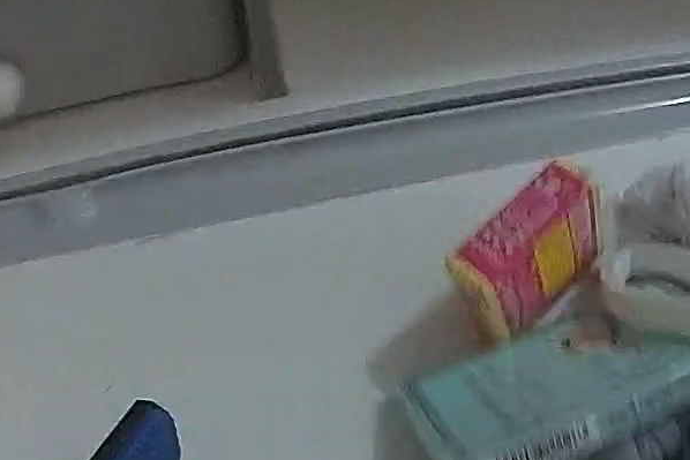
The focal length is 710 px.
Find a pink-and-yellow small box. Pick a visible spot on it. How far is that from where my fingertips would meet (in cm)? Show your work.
Where the fingertips would meet: pixel (442, 396), depth: about 13.1 cm
Pink-and-yellow small box: pixel (529, 247), depth: about 20.3 cm
Ahead = object depth - fingertip depth = 20.3 - 13.1 = 7.2 cm
Right of the fingertips: about 2.5 cm
Down from the fingertips: about -2.5 cm
Straight-line distance = sqrt(ahead^2 + right^2 + down^2) = sqrt(7.2^2 + 2.5^2 + (-2.5)^2) = 8.0 cm
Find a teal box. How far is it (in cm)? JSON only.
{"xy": [569, 414], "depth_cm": 17.6}
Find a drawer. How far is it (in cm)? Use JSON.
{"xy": [15, 51], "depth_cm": 27.1}
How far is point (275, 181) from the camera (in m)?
0.28
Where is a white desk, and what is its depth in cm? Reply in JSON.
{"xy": [96, 339], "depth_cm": 22.9}
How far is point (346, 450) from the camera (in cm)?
20.6
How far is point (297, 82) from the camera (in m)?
0.33
